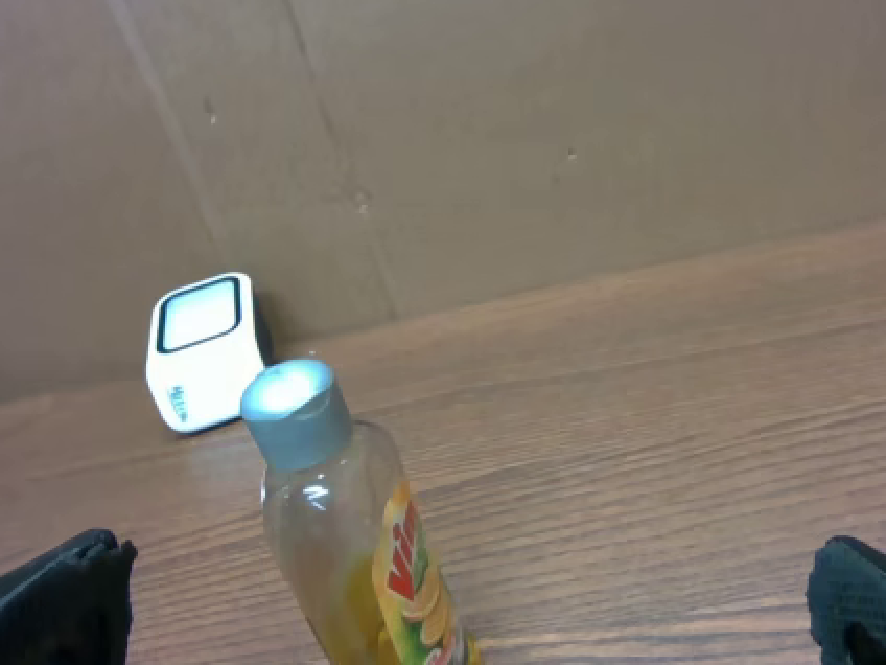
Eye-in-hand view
Query: I need the approach-axis distance from the fingertips to the bottle @ <356, 559>.
A) 9.7cm
B) 19.6cm
Result: A)
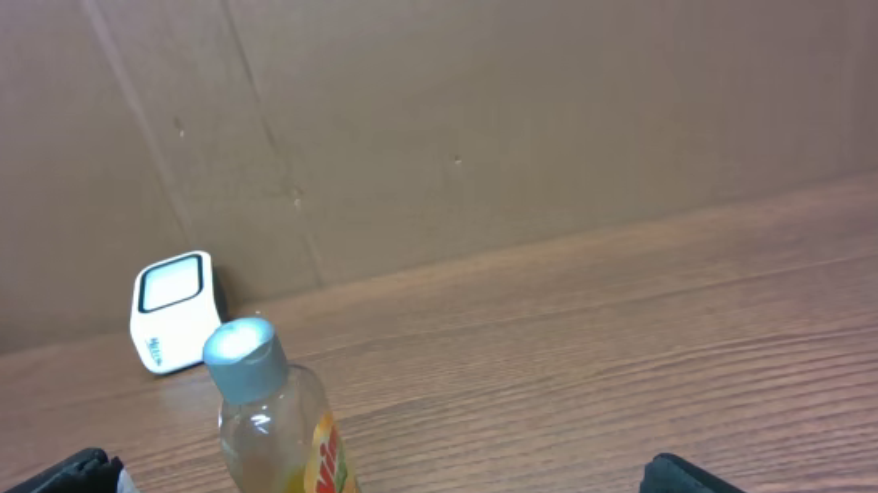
Query: I need the approach-axis distance from the fingertips to the bottle @ <291, 472>.
A) 9.7cm
B) 5.3cm
Result: A)
